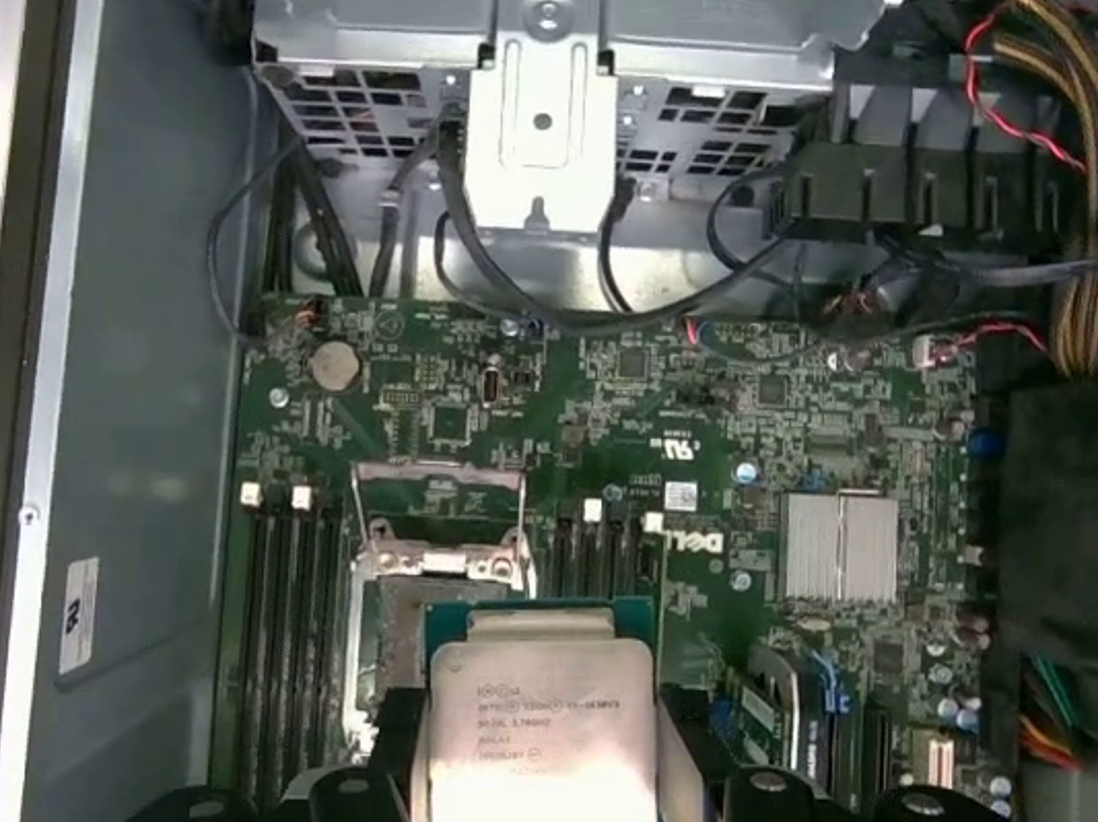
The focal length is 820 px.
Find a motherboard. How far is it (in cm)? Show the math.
Position in the image: (757, 476)
Endpoints: (226, 548), (970, 560)
Span in the image = √((970 - 226)² + (560 - 548)²) = 744 px
Actual span ≈ 30.4 cm
Depth = focal length · actual span / span in the image = 820 · 30.4 / 744 = 33.5 cm
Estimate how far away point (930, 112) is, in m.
0.265
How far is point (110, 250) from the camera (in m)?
0.219
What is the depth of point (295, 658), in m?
0.330
